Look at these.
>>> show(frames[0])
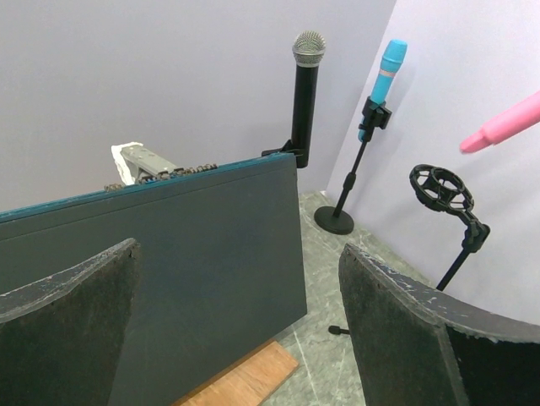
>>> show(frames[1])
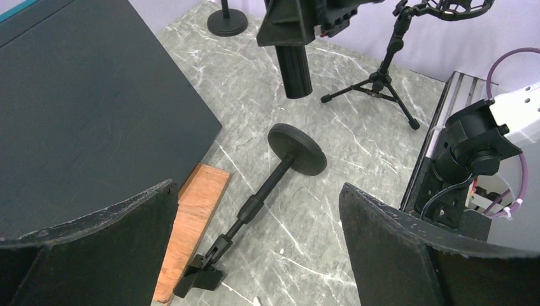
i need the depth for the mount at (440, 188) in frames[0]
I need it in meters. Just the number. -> 0.517
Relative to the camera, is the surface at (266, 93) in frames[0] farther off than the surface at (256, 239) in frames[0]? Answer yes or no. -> Yes
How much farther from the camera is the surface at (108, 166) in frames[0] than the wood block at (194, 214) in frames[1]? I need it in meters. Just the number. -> 0.227
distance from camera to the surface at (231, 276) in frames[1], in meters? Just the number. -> 0.406
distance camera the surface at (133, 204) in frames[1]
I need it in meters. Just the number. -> 0.105
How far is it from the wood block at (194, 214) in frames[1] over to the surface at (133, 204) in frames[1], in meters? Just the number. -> 0.356
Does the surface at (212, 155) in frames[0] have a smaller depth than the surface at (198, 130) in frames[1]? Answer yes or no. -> No
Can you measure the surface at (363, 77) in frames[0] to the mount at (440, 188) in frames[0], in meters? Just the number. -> 0.540
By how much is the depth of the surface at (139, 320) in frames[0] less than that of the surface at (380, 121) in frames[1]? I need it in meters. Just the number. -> 0.134
